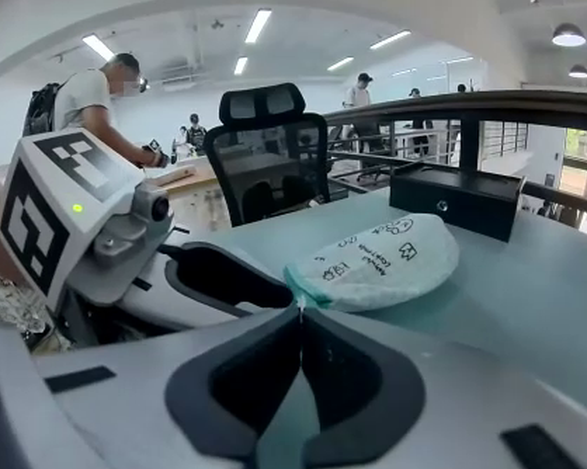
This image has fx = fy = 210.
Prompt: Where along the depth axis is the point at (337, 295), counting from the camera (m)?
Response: 0.19

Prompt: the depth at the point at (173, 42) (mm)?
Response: 2949

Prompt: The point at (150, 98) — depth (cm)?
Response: 409

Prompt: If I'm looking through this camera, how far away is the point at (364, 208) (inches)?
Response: 18

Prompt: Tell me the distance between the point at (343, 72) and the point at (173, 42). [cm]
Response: 416

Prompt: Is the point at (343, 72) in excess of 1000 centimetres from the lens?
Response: No

